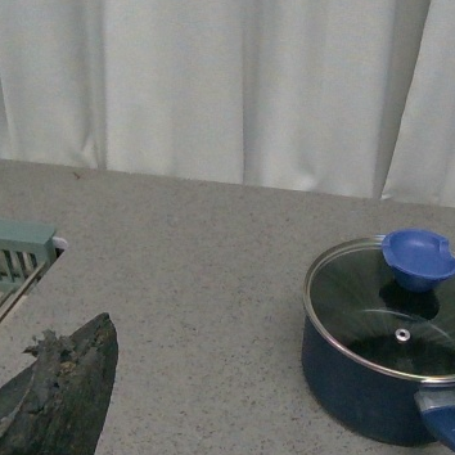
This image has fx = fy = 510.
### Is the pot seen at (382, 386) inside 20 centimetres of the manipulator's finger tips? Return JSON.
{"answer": false}

